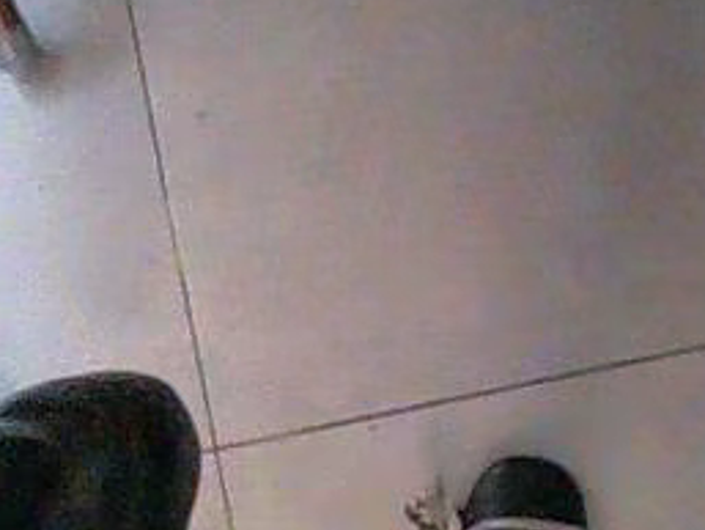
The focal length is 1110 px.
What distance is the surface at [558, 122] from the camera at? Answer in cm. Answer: 61.5
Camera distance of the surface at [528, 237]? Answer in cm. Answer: 61.2
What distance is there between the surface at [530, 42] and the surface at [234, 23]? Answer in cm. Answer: 16.6
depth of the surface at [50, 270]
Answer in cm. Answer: 64.2
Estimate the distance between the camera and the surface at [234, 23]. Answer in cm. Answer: 64.0
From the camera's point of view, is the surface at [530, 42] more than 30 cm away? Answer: Yep
